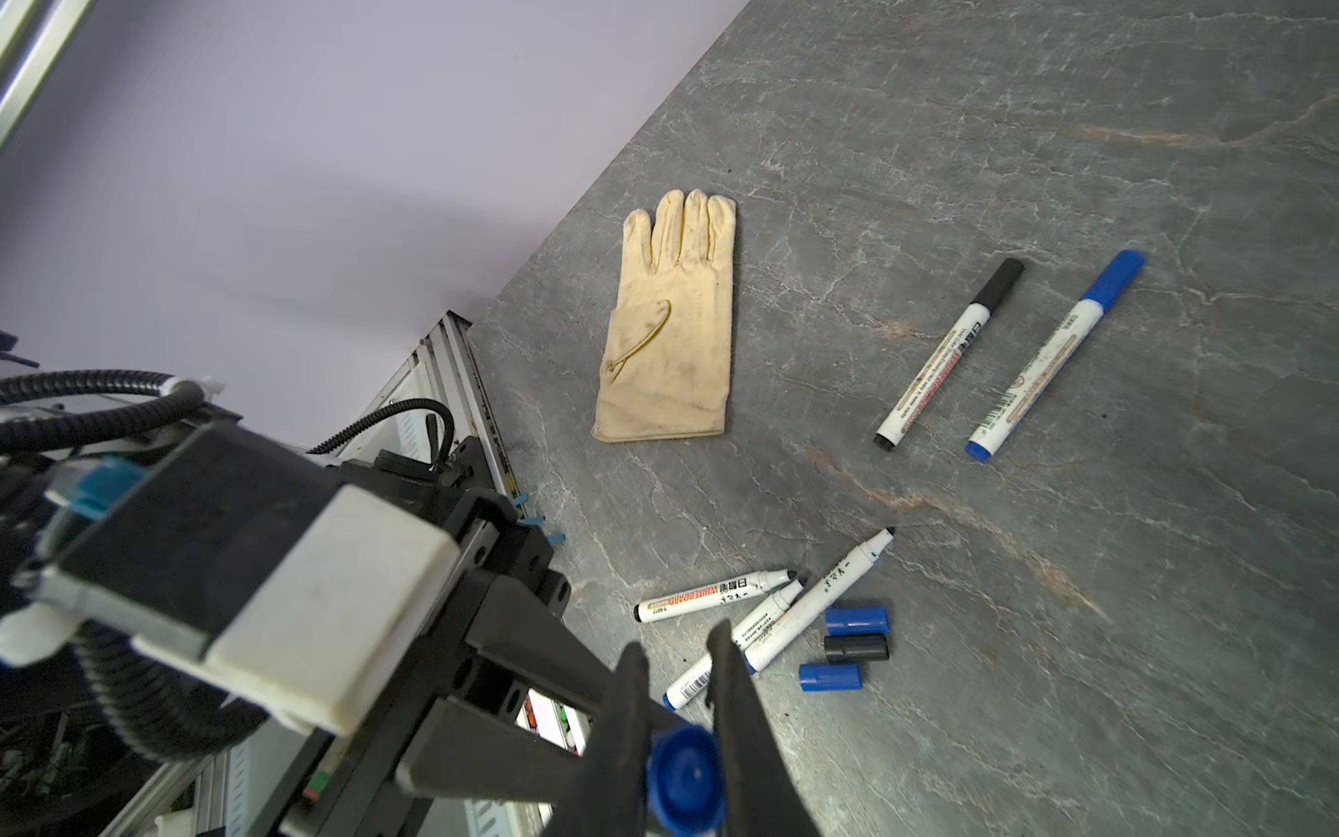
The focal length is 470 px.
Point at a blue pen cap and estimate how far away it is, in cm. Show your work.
Location: (1127, 263)
Edges: (1096, 301), (1137, 252)
Span in pixels = sqrt((1137 - 1096)^2 + (301 - 252)^2) = 64 px
True span: about 3.4 cm
Distance from the camera = focal length * true span / span in pixels = 470 * 3.4 / 64 = 25.0 cm
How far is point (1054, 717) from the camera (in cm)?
22.7
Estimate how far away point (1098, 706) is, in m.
0.221
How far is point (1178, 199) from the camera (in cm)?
27.0
